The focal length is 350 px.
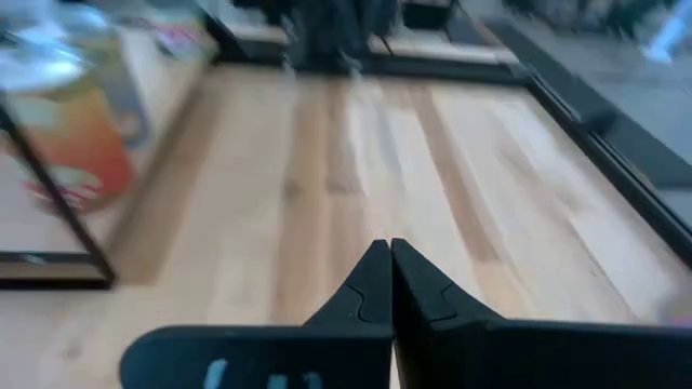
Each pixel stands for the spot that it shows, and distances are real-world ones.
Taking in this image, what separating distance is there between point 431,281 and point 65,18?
34.0 centimetres

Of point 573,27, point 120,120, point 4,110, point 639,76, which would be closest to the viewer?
point 4,110

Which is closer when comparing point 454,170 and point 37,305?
point 37,305

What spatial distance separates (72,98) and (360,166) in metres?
0.267

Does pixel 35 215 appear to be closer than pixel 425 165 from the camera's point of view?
Yes

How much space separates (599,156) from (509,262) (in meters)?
0.255

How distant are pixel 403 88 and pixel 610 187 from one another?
318 mm

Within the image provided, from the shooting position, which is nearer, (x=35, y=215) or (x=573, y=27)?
(x=35, y=215)

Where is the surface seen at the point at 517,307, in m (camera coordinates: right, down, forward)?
(0.140, 0.091, 0.289)

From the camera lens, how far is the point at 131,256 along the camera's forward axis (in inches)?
11.21

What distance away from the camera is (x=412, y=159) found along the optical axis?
1.396 ft

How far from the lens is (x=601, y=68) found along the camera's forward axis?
10.364 feet

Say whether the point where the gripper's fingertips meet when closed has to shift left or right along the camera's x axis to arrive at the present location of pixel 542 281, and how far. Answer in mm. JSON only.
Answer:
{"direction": "right", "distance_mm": 162}

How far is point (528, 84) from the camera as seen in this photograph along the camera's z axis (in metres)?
0.610

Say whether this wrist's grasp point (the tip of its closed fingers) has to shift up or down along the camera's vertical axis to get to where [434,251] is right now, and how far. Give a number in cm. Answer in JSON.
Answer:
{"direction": "down", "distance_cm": 3.1}

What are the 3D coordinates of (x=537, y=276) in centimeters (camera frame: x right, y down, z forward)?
(17.1, 7.1, 31.5)

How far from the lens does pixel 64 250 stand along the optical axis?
23.1cm

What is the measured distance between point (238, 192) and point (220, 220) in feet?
0.130

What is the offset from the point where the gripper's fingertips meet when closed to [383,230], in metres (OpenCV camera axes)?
(0.022, 0.013, 0.227)

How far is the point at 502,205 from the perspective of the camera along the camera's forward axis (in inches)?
15.01

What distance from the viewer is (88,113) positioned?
0.218 m

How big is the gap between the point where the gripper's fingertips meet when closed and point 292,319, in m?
0.176

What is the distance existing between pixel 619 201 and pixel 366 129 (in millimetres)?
317

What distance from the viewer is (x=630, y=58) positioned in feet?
11.302

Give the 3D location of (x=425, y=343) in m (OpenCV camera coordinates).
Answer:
(0.014, 0.027, 0.065)

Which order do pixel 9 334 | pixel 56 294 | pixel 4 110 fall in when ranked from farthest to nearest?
1. pixel 56 294
2. pixel 9 334
3. pixel 4 110

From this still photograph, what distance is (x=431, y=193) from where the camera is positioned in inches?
15.11
